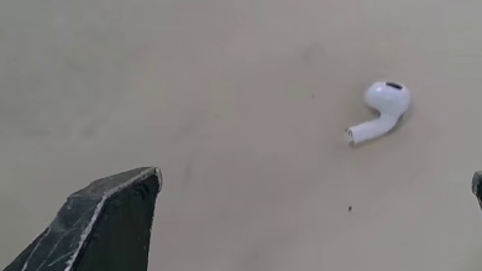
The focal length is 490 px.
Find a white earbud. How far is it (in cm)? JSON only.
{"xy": [389, 98], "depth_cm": 17.7}
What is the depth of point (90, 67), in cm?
17.8
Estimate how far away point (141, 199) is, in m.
0.090
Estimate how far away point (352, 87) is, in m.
0.183
